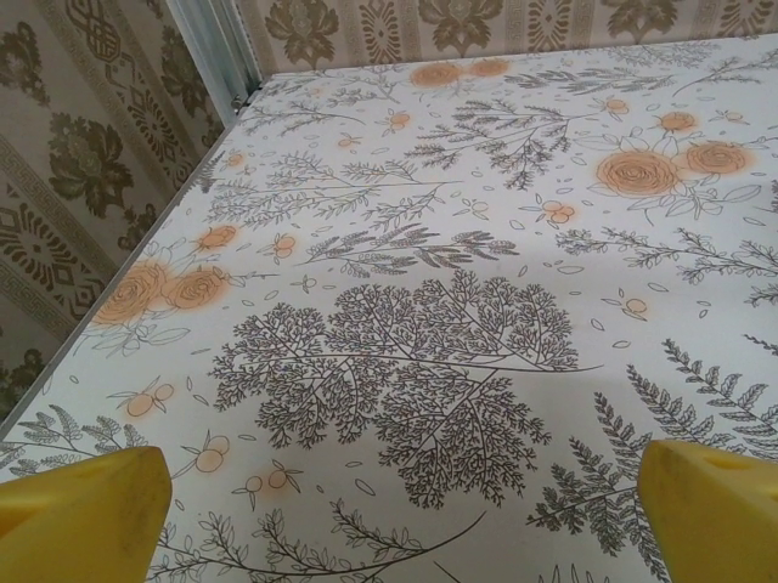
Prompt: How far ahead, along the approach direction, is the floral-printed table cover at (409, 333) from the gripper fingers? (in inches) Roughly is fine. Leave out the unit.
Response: 4

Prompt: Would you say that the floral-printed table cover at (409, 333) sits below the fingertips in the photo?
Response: nope

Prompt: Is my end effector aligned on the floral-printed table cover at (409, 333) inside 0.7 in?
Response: nope

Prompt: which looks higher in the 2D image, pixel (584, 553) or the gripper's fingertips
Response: the gripper's fingertips

